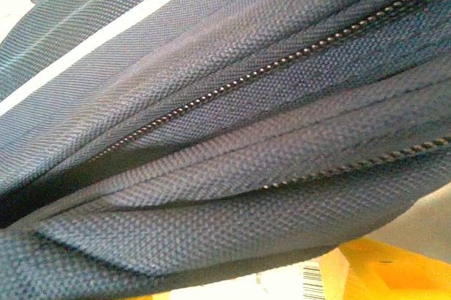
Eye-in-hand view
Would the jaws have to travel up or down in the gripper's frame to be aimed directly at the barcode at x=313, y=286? down
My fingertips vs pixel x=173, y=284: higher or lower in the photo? higher
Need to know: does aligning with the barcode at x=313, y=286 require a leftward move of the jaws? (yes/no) no
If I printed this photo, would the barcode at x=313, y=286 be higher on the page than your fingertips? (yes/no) no
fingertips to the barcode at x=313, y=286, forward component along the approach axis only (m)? 0.038 meters
